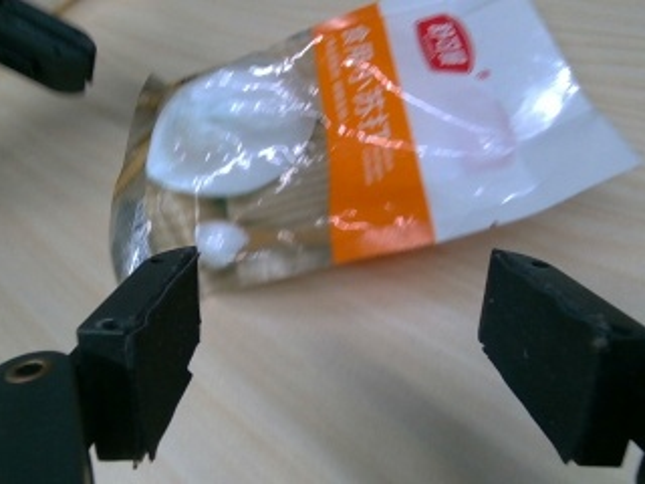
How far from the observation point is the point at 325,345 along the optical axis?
16.1 cm

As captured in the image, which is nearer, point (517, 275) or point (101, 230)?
point (517, 275)

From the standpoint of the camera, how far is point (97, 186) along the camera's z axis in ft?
0.777

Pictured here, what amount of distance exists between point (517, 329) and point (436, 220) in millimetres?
70

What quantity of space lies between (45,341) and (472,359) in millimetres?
180

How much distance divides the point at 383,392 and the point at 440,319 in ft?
0.106

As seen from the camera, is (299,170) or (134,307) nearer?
(134,307)

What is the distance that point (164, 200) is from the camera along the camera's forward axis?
190 millimetres

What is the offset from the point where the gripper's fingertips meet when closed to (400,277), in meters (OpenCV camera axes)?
(0.027, 0.007, 0.057)

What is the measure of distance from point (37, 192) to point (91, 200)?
0.045 metres

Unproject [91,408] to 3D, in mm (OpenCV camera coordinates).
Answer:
(-36, 26, 65)

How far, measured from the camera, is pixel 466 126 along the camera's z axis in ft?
0.582

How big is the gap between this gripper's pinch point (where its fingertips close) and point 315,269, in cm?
4.9

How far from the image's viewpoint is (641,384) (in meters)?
0.067

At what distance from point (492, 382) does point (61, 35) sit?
0.227m

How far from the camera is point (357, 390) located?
150 mm

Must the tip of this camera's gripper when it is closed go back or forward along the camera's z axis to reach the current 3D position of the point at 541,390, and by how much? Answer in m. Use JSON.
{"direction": "back", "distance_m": 0.032}

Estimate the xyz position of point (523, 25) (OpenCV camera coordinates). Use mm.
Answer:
(90, -97, 201)

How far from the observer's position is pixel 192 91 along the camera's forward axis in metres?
0.226

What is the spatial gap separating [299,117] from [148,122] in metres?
0.089

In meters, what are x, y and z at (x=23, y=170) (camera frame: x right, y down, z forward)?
(-0.187, -0.045, 0.262)

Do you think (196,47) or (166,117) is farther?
(196,47)

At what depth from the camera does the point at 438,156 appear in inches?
6.80

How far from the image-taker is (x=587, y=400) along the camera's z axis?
0.069 m

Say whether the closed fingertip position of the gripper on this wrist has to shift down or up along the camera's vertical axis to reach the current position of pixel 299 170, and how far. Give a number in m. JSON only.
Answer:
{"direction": "up", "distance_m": 0.038}

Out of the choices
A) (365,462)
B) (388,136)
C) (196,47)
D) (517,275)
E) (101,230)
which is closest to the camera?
(517,275)

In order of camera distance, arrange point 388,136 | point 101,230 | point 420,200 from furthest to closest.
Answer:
1. point 101,230
2. point 388,136
3. point 420,200
